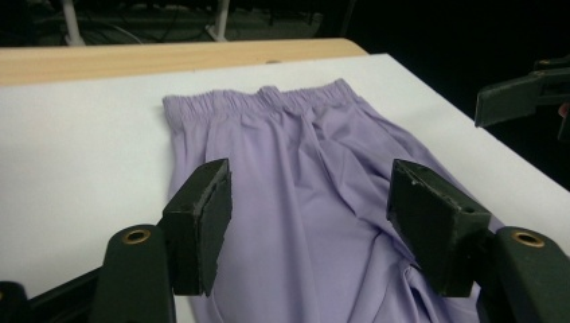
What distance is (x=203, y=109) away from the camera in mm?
289

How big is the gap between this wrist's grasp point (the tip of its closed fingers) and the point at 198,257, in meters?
0.06

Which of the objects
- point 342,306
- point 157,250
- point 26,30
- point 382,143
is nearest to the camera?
point 157,250

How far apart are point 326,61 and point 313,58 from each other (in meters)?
0.05

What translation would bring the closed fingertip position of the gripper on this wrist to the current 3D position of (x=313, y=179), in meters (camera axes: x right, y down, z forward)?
(0.018, 0.012, 0.172)

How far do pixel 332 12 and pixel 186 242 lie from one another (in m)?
1.55

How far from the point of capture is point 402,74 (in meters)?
0.53

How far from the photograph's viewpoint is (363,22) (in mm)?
1316

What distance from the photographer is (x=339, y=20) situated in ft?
4.53

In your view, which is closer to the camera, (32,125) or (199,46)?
(32,125)

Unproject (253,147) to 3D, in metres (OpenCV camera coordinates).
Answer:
(-0.030, -0.013, 0.285)

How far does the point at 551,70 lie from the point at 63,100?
0.37m

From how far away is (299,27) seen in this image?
7.548ft

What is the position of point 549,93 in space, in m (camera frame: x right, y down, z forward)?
(0.162, -0.041, 0.176)

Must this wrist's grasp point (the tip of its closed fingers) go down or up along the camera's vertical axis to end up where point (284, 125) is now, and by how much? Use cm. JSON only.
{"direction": "up", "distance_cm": 4.5}

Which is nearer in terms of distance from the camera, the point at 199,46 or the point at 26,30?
the point at 199,46

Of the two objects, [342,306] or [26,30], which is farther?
[26,30]

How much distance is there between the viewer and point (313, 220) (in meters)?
0.25

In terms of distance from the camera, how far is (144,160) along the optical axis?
0.24m

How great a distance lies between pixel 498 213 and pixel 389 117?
0.17m

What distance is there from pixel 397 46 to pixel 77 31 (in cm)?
142.3

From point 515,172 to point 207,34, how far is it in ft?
5.81

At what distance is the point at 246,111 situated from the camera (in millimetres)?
311

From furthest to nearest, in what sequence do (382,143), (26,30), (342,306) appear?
(26,30) > (382,143) > (342,306)

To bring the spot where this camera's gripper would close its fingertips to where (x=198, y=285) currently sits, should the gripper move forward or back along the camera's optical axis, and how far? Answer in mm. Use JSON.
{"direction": "back", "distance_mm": 42}

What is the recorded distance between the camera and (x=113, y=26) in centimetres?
153.2

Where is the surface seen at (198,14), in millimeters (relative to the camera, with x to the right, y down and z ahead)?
(-566, -969, 1915)
